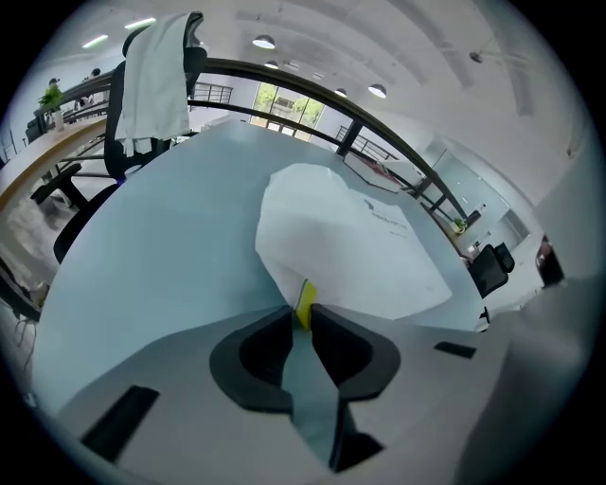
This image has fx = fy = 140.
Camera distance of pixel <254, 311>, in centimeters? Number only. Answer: 9.9
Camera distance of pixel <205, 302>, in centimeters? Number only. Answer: 8.9
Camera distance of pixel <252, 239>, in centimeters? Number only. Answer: 14.2
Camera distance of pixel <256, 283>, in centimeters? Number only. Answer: 11.4
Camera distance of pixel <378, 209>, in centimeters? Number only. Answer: 28.6
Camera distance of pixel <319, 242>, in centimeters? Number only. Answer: 15.4
